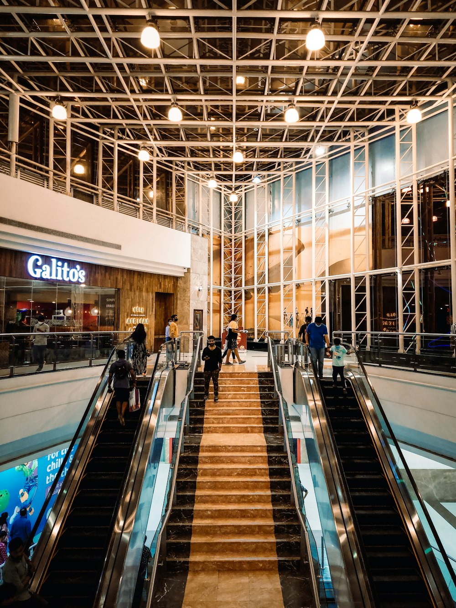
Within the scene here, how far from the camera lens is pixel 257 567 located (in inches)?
245

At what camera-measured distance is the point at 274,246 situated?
22.0 m

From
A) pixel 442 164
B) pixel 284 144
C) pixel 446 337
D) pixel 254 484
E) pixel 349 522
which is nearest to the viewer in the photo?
pixel 349 522

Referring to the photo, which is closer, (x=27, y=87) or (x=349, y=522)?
(x=349, y=522)

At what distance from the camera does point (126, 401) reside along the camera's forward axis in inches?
308

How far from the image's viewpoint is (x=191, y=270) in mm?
19484

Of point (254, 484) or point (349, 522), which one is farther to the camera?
point (254, 484)

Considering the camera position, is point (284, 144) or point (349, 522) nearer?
point (349, 522)

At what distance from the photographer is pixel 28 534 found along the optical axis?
297 inches

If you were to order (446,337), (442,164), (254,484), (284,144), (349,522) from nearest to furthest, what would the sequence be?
(349,522) → (254,484) → (446,337) → (442,164) → (284,144)

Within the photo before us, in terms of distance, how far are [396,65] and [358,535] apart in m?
12.3

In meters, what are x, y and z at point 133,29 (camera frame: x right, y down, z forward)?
(-2.86, -8.28, 11.58)

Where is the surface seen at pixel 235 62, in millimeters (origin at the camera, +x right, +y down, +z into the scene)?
(232, -7009, 11141)

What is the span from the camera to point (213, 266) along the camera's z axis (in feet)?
77.6

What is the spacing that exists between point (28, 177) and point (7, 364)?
759cm

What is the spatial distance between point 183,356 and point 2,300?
591 centimetres

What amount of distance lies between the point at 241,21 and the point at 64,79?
6.25 meters

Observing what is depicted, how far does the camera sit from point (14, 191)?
36.9ft

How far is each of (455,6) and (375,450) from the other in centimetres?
1118

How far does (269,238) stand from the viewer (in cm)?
2241

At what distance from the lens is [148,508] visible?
6957 millimetres

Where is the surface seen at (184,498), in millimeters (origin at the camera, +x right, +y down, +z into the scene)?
(-827, 3728, 7359)

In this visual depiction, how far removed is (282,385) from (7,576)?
788cm
